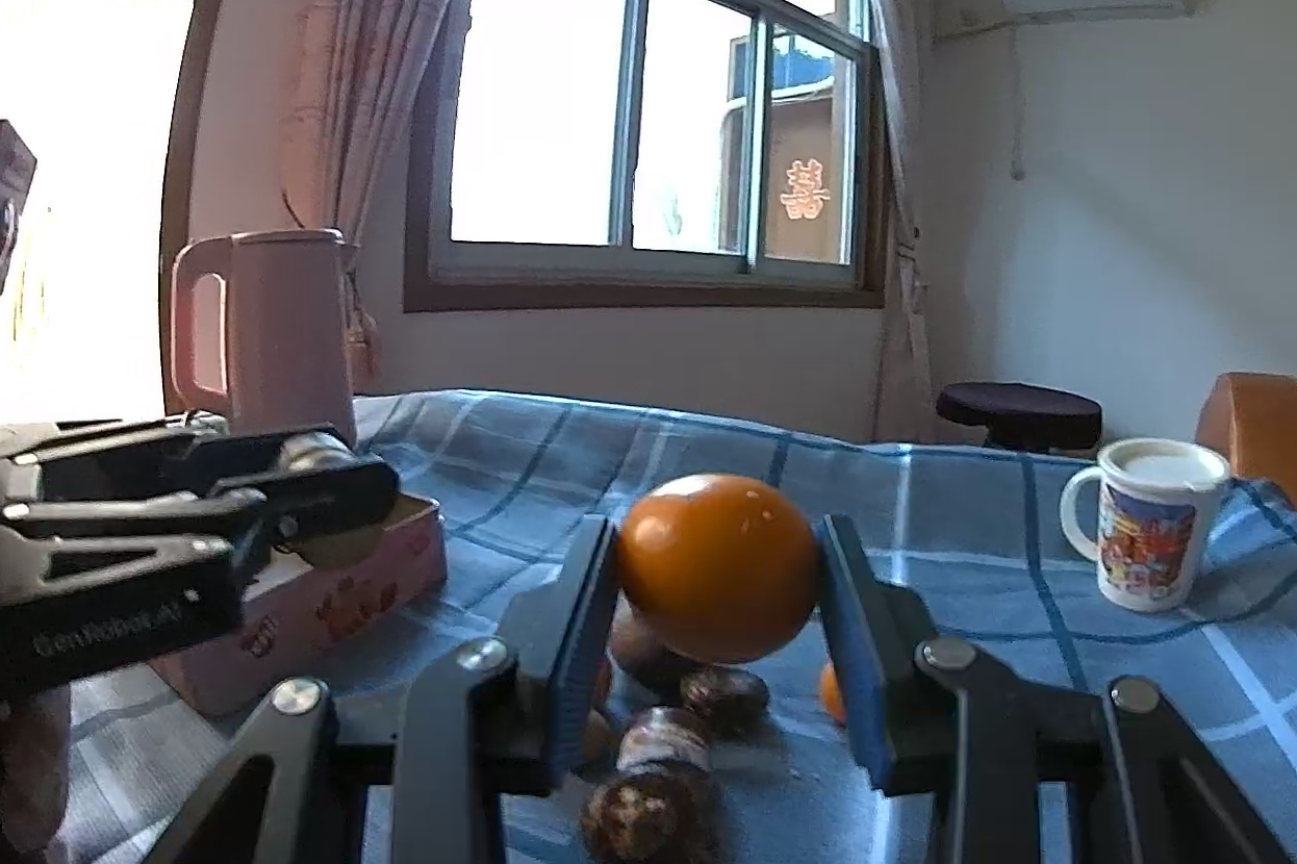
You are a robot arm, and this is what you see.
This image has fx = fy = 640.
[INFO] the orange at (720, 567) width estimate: 35 mm
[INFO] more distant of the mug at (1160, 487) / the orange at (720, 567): The mug
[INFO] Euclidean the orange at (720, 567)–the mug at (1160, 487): 344 mm
